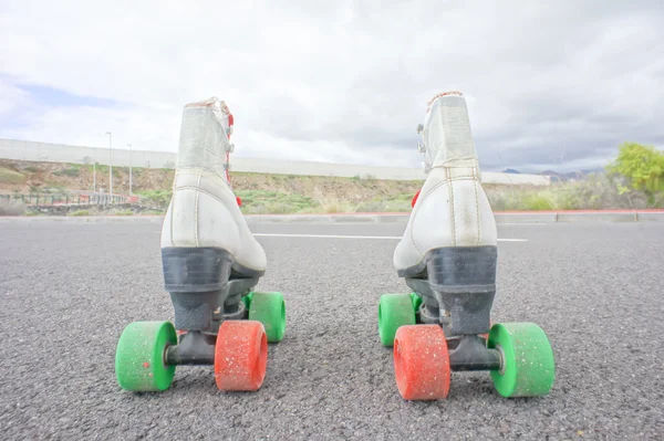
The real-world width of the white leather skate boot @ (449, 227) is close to 83 mm.
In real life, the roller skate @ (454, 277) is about 284 mm long.
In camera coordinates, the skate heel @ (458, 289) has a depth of 519 mm.
